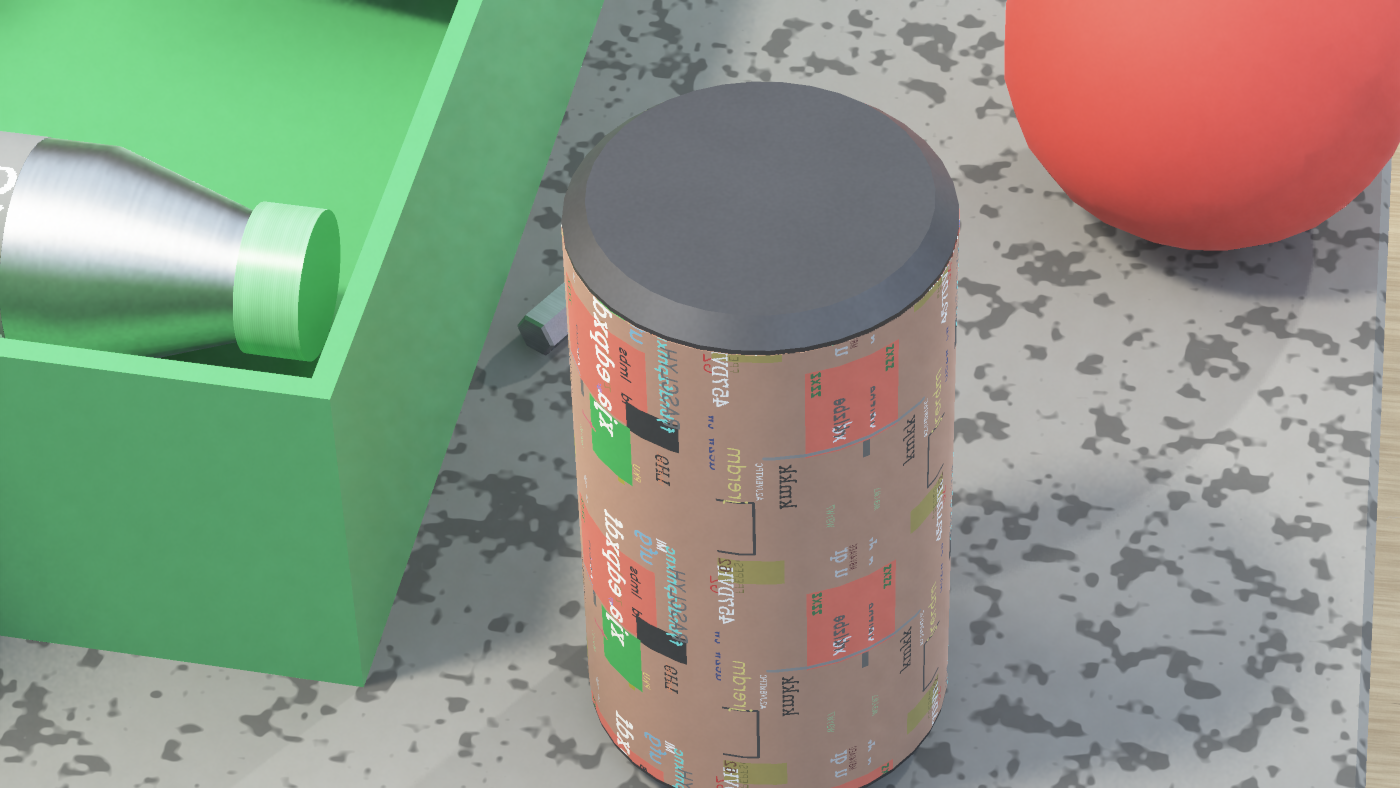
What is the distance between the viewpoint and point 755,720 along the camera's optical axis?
2.449 ft

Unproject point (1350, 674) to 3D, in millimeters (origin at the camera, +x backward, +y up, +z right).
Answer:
(-789, -52, 120)

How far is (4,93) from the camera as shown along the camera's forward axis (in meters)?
0.912

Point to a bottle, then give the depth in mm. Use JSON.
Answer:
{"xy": [154, 258], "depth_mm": 821}

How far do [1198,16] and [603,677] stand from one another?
17.5cm

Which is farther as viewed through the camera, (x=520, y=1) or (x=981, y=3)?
(x=981, y=3)

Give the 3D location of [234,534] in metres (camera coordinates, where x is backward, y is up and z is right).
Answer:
(-0.769, -0.025, -0.084)

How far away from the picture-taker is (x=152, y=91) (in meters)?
0.911

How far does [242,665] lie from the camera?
79.5cm

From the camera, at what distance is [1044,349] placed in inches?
33.56

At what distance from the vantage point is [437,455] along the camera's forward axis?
2.718 feet

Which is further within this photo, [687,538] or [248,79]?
[248,79]

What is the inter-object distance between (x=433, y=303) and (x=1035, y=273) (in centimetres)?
13.3

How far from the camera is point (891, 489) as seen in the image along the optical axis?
0.717 meters

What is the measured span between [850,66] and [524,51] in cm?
8.8

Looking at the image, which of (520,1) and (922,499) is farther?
(520,1)

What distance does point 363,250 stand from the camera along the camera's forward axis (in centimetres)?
76.7

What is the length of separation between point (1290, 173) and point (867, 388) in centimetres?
16.4
